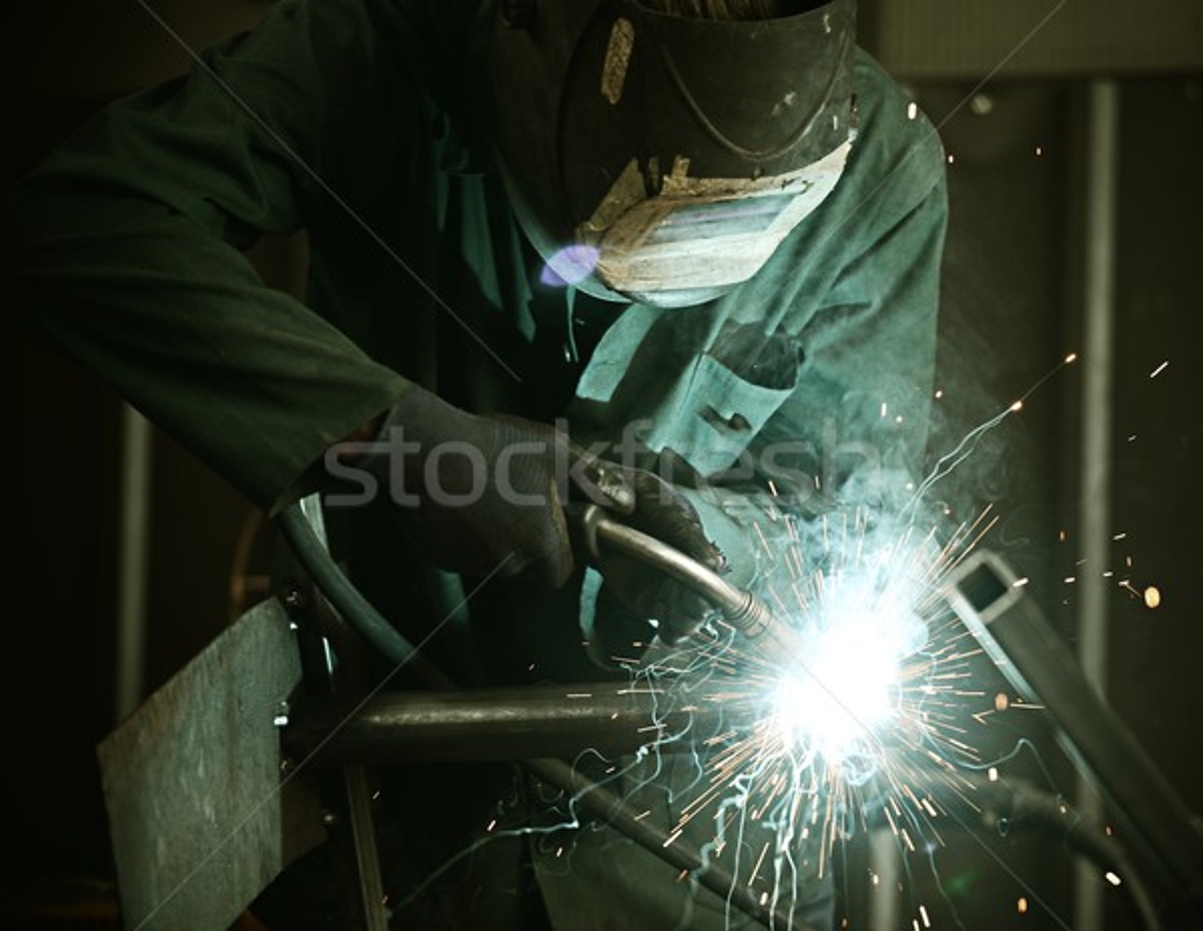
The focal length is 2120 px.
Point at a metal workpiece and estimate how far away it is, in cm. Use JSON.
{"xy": [504, 723], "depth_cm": 130.4}
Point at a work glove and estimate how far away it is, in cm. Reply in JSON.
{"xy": [484, 488], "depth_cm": 130.4}
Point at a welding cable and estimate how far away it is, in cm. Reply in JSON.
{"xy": [353, 598], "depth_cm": 133.5}
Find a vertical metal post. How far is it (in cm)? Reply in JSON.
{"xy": [133, 562], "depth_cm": 248.6}
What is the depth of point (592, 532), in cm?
130.9
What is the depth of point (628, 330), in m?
1.518
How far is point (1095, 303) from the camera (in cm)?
217.0
